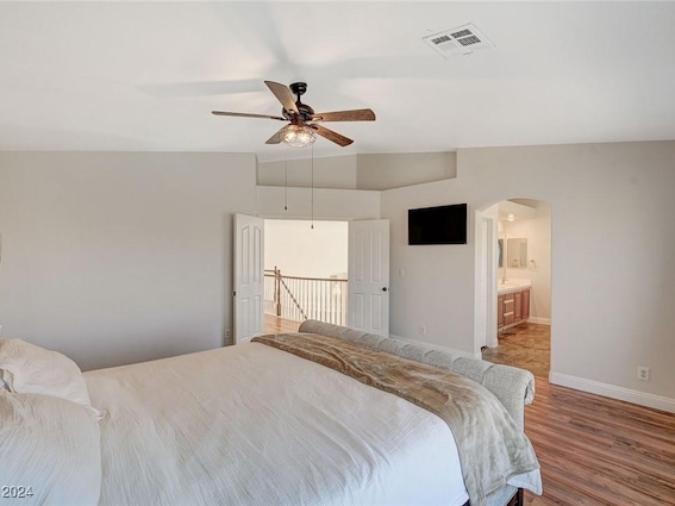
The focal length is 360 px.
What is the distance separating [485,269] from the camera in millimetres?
5092

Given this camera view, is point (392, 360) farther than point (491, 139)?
No

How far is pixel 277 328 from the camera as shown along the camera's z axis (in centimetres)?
697

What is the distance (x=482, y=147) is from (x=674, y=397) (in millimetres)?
3183

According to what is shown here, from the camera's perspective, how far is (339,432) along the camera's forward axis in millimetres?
1436

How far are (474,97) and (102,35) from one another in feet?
8.65

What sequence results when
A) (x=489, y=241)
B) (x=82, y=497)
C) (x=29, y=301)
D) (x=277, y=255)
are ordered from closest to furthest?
(x=82, y=497), (x=29, y=301), (x=489, y=241), (x=277, y=255)

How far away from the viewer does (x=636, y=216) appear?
3393 millimetres

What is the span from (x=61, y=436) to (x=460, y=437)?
1458 mm

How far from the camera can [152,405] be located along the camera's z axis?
177 cm

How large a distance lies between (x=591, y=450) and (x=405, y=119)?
3.28 meters

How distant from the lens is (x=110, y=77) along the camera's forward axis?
256 centimetres

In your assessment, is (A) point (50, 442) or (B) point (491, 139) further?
(B) point (491, 139)

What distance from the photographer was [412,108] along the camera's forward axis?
3.42 meters

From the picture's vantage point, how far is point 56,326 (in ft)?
12.9

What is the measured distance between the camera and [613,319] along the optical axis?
3.53m

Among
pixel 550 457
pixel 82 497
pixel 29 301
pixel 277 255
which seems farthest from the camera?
pixel 277 255

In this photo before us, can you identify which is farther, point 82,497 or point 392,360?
point 392,360

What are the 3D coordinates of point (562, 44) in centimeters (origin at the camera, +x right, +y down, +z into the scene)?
(132, -122, 207)

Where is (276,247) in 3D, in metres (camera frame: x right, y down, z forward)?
(-1.76, -0.18, 10.53)

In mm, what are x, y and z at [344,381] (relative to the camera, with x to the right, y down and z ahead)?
(41, 707, 1975)

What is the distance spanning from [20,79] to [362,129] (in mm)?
3026

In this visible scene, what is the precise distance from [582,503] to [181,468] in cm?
220
